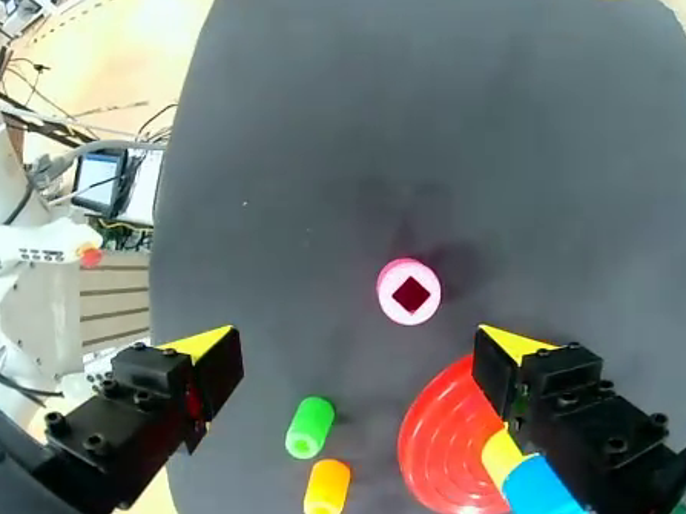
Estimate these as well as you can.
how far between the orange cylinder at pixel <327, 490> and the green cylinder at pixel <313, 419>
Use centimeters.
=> Looks like 6.4 cm.
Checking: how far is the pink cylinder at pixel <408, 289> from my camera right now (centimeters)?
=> It's 18.0 cm away.
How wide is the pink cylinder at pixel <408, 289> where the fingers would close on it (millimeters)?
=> roughly 39 mm
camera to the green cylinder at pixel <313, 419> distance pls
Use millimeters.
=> Roughly 188 mm from the viewpoint.
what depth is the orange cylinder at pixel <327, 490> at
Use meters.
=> Roughly 0.174 m.
